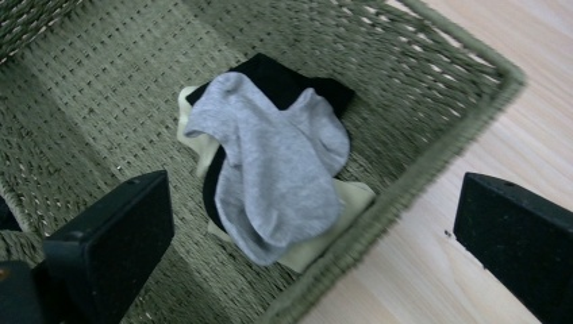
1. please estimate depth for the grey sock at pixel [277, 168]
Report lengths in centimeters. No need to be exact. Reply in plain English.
Roughly 21 cm.
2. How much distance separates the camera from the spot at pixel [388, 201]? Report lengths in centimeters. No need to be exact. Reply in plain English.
The spot at pixel [388, 201] sits about 14 cm away.
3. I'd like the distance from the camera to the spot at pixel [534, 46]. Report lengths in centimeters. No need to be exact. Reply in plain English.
It's about 27 cm away.
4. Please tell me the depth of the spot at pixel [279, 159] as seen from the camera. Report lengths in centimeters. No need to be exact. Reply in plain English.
I'd say 21 cm.
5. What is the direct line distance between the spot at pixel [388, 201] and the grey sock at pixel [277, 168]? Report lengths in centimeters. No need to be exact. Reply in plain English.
That's roughly 9 cm.
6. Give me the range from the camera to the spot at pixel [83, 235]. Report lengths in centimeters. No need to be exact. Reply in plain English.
Roughly 6 cm.
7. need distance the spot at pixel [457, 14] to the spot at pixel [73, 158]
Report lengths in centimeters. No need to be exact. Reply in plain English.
Around 39 cm, point to point.
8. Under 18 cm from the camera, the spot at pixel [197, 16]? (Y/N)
N
